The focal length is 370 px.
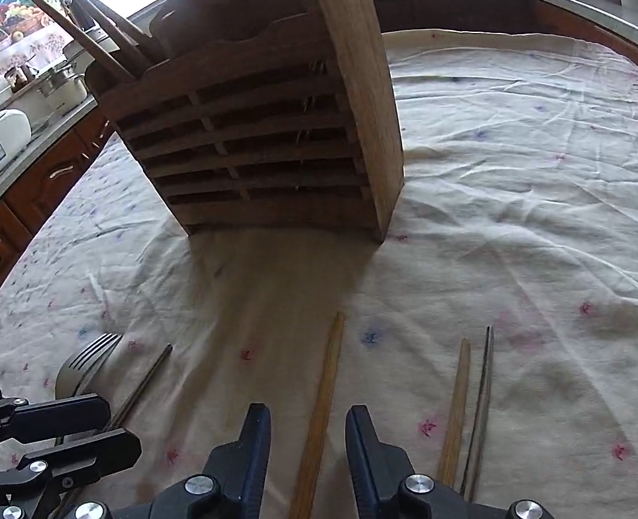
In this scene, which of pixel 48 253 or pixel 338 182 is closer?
pixel 338 182

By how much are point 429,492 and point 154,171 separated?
218 millimetres

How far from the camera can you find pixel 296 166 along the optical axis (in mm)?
175

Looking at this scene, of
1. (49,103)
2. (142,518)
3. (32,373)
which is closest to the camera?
(142,518)

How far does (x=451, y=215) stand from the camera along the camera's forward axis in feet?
0.62

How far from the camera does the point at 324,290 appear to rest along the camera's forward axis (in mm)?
175

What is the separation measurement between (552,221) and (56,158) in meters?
1.27

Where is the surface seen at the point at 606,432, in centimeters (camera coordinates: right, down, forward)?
(10.5, 5.5, 9.1)

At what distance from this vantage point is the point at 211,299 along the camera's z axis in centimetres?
19.2

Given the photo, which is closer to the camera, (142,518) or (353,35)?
(142,518)

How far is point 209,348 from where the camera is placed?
16.8 cm

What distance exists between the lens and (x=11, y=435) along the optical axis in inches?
4.47

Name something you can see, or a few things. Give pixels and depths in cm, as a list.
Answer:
- wooden chopstick (309, 477): 11.3 cm

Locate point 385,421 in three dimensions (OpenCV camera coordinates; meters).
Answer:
(0.024, 0.057, 0.122)

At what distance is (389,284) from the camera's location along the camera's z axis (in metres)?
0.17

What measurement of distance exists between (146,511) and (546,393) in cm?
13.3

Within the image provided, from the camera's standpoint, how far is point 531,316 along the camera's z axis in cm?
13.4

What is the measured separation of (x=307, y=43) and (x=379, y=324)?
11.7 centimetres
